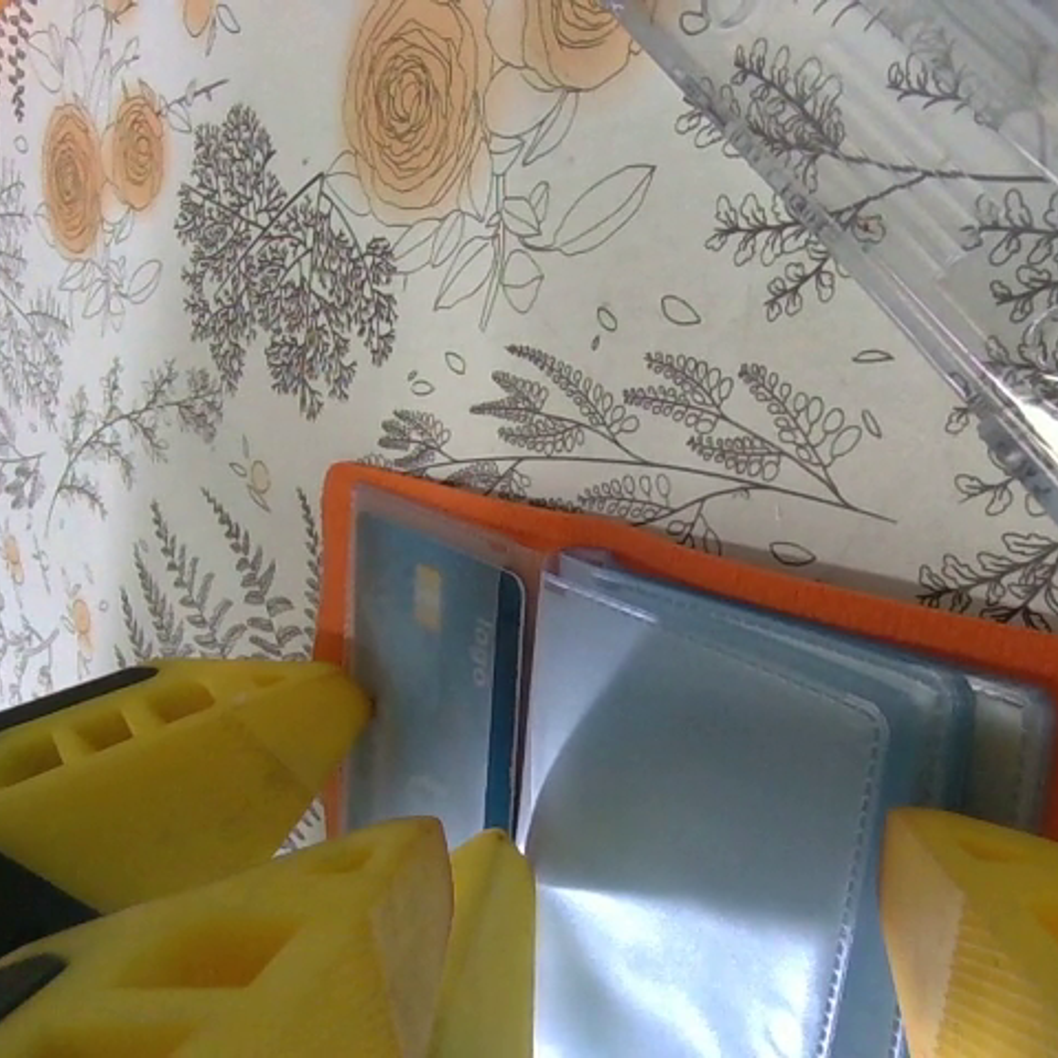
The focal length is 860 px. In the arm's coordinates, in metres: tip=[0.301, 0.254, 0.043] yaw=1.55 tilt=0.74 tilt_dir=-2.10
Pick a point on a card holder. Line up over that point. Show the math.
Card holder: pixel (706, 783)
Going straight down, the gripper lands at: (762, 796)
Offset right in the picture ≈ -0.009 m
Offset up in the picture ≈ 0.000 m
Picture right, in the arm's axes = (cos(yaw), sin(yaw)) = (cos(1.55), sin(1.55)) = (0.021, 1.000)
Picture up, in the arm's axes = (-sin(yaw), cos(yaw)) = (-1.000, 0.021)
Move = offset right × picture right + offset up × picture up = -0.009 × (0.021, 1.000) + 0.000 × (-1.000, 0.021) = (0.000, -0.009) m
New position = tip + move = (0.301, 0.254) + (0.000, -0.009) = (0.301, 0.245) m
Distance to move = √(0.000² + (-0.009)²) = 0.009 m
Lined up before moving (within 0.02 m)? 0.009 < 0.02, so yes
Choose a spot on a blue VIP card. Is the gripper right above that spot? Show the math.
Blue VIP card: pixel (437, 611)
Going straight down, the gripper lands at: (762, 796)
Offset right in the picture ≈ -0.069 m
Offset up in the picture ≈ 0.016 m
Picture right, in the arm's axes = (cos(yaw), sin(yaw)) = (cos(1.55), sin(1.55)) = (0.021, 1.000)
Picture up, in the arm's axes = (-sin(yaw), cos(yaw)) = (-1.000, 0.021)
Move = offset right × picture right + offset up × picture up = -0.069 × (0.021, 1.000) + 0.016 × (-1.000, 0.021) = (-0.017, -0.069) m
New position = tip + move = (0.301, 0.254) + (-0.017, -0.069) = (0.284, 0.185) m
Distance to move = √((-0.017)² + (-0.069)²) = 0.071 m
Lined up (within 0.02 m)? 0.071 ≥ 0.02, so no
